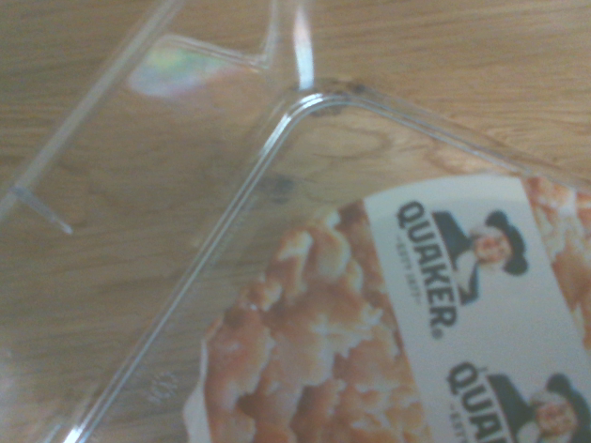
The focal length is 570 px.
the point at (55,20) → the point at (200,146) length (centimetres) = 12.8
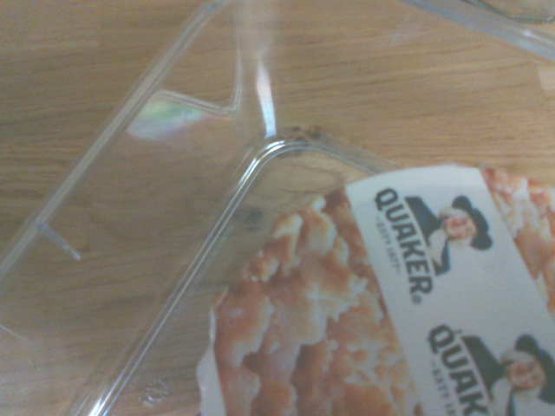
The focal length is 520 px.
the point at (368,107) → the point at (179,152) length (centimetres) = 14.1
